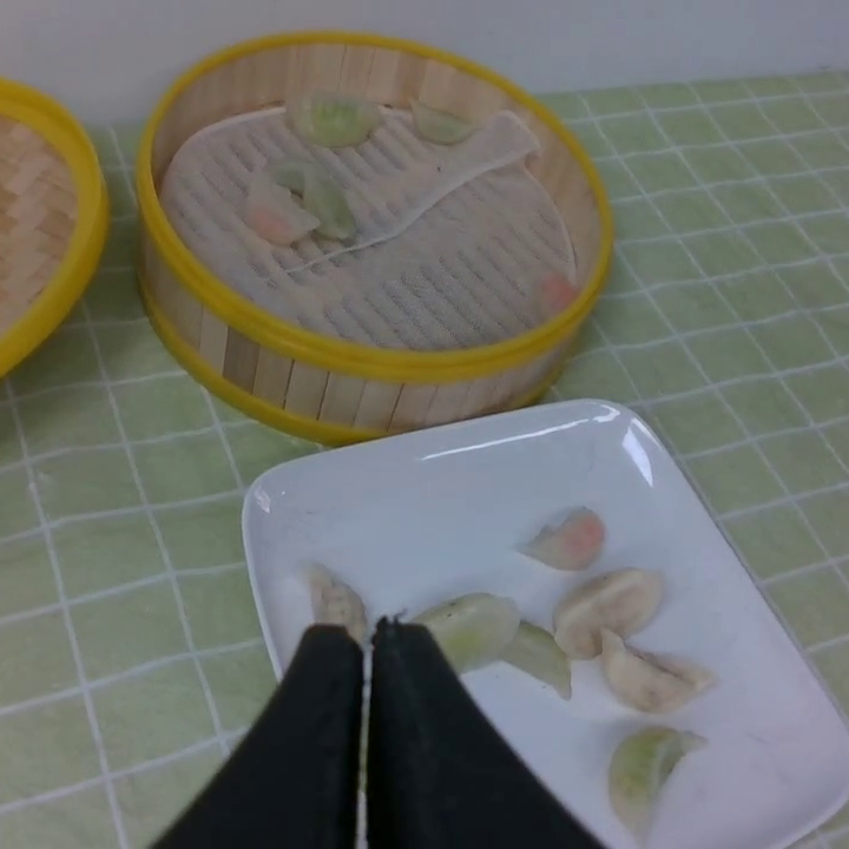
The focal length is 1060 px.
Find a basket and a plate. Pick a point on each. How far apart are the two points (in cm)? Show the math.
Basket: pixel (340, 390), depth ≈ 51.3 cm
Plate: pixel (414, 508), depth ≈ 52.3 cm
Gap in the image plane ≈ 6.8 cm
Depth gap = 52.3 - 51.3 = 1.0 cm
Straight-line distance = sqrt(gap in the image plane^2 + depth gap^2) = sqrt(6.8^2 + 1.0^2) = 6.9 cm
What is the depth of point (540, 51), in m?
0.730
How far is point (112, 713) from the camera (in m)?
0.445
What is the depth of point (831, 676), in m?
0.518
